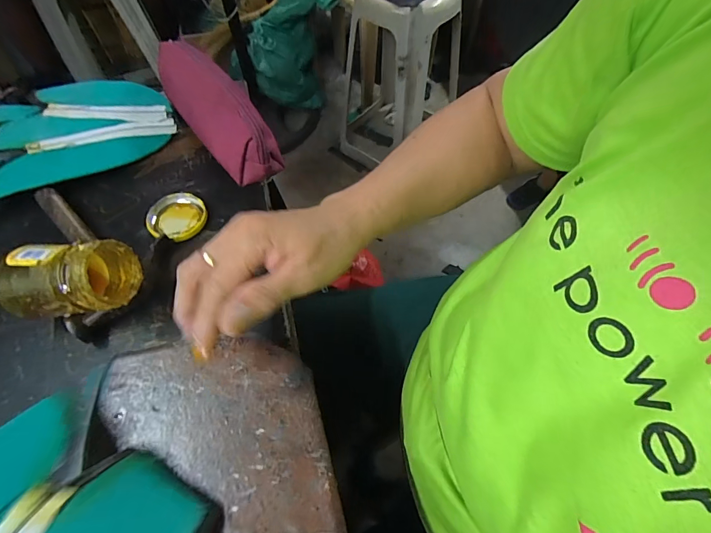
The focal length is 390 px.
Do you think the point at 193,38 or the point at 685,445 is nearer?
the point at 685,445

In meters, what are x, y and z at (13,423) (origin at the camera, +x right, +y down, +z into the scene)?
(-0.222, 0.102, 0.252)

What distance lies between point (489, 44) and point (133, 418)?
72.27 inches

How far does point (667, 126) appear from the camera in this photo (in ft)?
0.547

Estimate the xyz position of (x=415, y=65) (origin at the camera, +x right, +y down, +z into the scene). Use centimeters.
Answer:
(16.5, -55.2, 106.5)

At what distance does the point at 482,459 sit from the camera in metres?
0.261

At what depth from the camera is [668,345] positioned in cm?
16.9

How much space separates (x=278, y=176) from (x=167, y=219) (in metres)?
1.103

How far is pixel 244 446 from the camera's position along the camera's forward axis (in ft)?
0.932

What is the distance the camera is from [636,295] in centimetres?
17.0

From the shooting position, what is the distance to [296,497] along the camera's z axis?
0.878ft

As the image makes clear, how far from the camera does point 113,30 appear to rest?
1673 millimetres

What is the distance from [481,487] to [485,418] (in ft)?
0.179

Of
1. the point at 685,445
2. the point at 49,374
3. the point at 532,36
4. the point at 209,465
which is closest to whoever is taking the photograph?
the point at 685,445

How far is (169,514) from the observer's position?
0.247 metres

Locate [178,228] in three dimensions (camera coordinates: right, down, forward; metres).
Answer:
(-0.186, -0.040, 0.407)

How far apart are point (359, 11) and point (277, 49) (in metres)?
0.400

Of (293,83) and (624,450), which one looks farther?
(293,83)

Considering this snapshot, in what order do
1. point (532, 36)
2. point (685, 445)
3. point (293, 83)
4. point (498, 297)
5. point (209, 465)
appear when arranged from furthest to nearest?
point (532, 36), point (293, 83), point (209, 465), point (498, 297), point (685, 445)

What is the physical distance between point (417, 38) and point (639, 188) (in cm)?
103.1

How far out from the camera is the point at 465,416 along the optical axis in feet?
0.894

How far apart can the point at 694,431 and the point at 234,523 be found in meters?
0.264

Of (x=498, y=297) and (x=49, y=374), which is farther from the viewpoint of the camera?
(x=49, y=374)
